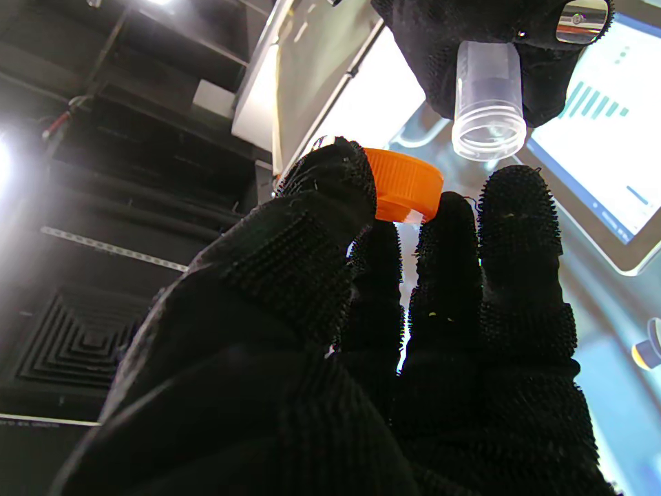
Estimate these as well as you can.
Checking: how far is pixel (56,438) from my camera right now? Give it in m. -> about 1.63 meters
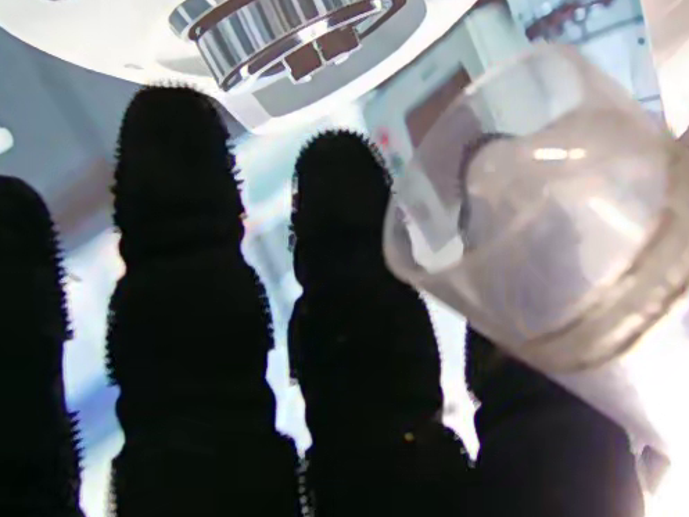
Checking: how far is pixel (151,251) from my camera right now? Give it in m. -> about 0.10 meters
